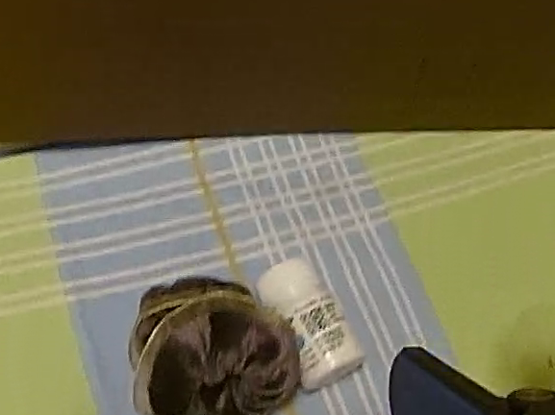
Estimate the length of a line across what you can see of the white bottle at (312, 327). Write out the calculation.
True span: about 5.0 cm
Opposite edges: (281, 262), (338, 381)
Span in the image = sqrt((338 - 281)^2 + (381 - 262)^2) = 132 px
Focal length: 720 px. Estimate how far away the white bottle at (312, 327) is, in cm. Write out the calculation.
Distance = focal length * true span / span in the image = 720 * 5.0 / 132 = 27.3 cm
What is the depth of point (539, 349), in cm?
28.2
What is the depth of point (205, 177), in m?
0.320
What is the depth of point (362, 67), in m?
0.287
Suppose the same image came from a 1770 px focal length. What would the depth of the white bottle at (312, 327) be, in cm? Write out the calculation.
Distance = focal length * true span / span in the image = 1770 * 5.0 / 132 = 67.0 cm
